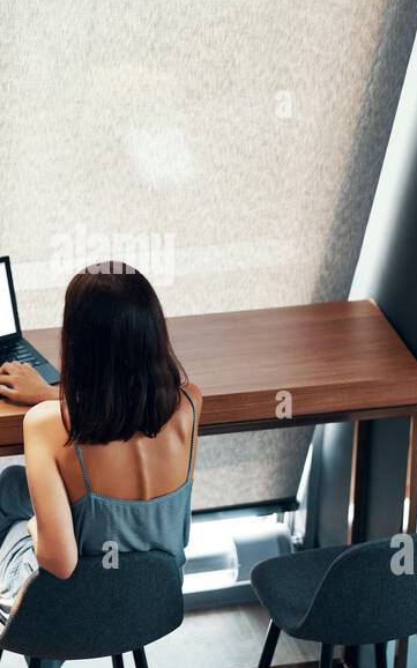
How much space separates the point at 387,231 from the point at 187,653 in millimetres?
1270

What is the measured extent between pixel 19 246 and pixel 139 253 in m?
0.31

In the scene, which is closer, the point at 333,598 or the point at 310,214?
the point at 333,598

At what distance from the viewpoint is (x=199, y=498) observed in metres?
4.30

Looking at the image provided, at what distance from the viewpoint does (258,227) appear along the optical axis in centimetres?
386

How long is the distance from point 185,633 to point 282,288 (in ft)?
3.34

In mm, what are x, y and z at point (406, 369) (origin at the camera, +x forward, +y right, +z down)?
(3658, 471, 84)

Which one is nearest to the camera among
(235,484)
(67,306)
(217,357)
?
(67,306)

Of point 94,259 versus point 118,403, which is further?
point 94,259

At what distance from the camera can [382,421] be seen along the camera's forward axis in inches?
153

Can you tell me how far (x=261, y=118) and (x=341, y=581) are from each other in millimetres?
1219

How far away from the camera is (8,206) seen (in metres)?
3.62

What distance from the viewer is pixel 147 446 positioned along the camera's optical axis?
3.08 metres

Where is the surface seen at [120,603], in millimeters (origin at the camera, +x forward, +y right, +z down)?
(2943, -171, 524)

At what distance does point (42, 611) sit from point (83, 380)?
1.50 ft

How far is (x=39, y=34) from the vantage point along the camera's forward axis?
3386 mm

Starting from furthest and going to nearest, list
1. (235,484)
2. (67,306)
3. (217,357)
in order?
(235,484), (217,357), (67,306)

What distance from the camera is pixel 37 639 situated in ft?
9.79

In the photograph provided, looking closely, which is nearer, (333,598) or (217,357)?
(333,598)

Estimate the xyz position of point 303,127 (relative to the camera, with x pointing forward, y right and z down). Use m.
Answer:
(3.74, 0.23, -0.51)

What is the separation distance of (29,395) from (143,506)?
16.4 inches

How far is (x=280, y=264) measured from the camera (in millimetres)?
3943

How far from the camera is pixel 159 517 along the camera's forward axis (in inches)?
124
